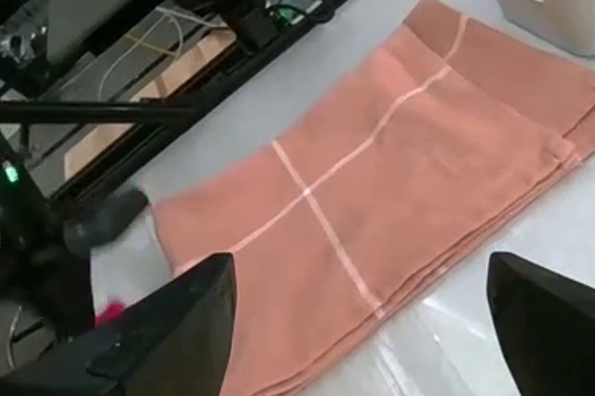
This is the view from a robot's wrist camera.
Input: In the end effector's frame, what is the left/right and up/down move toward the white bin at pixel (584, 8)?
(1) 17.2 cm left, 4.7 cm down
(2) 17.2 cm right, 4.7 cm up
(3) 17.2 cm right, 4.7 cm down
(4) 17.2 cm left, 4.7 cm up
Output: (2) 17.2 cm right, 4.7 cm up
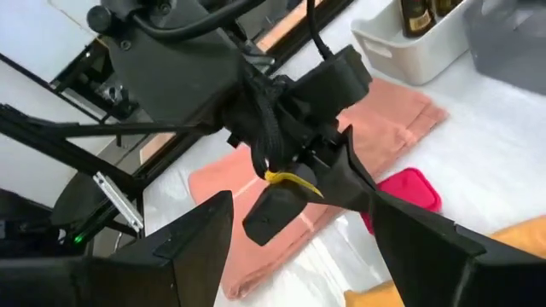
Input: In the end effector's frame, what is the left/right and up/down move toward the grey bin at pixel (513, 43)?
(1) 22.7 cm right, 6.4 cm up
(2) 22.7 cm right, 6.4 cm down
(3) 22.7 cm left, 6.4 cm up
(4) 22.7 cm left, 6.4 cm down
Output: (1) 22.7 cm right, 6.4 cm up
